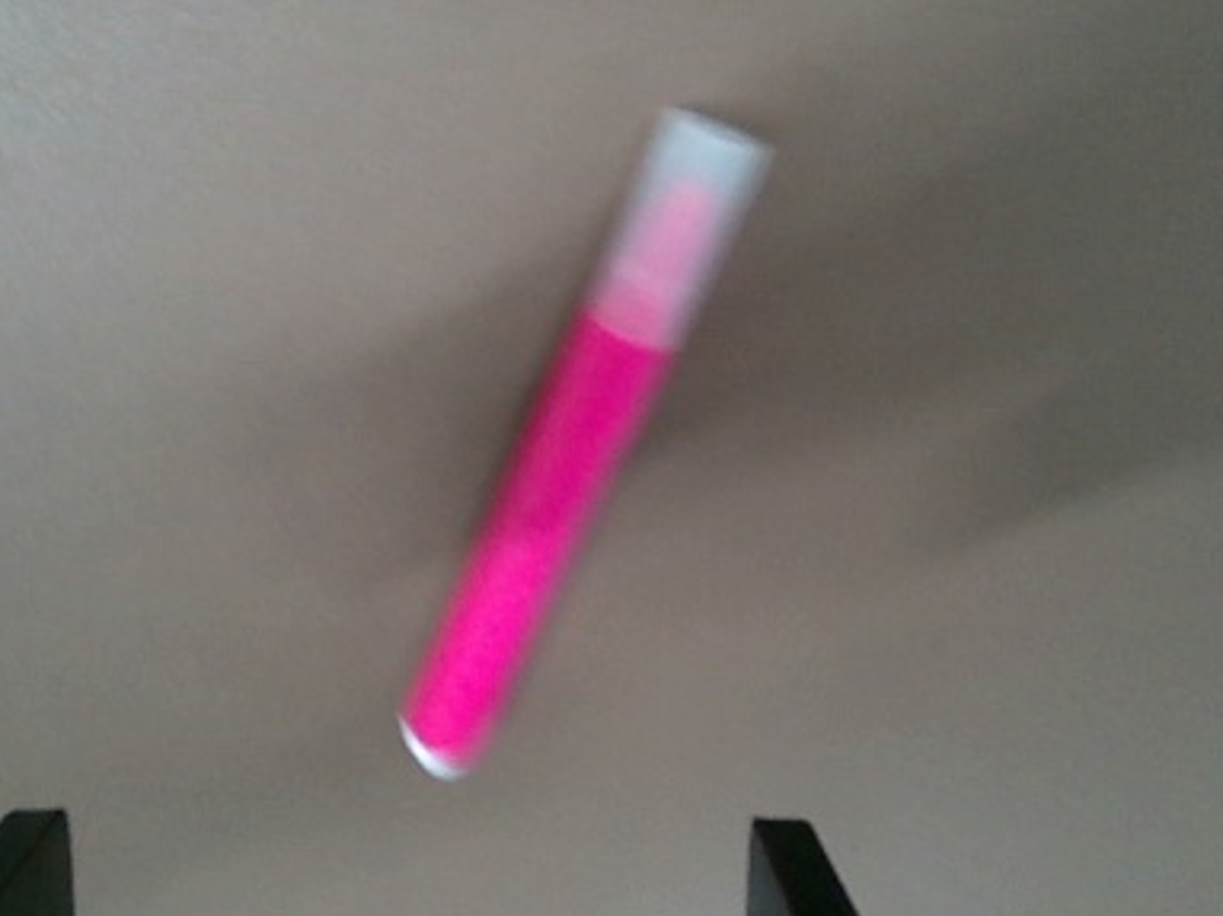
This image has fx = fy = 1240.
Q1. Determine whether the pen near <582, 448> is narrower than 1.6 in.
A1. yep

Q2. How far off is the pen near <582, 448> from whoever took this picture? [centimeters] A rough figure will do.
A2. The camera is separated from the pen near <582, 448> by 21 cm.

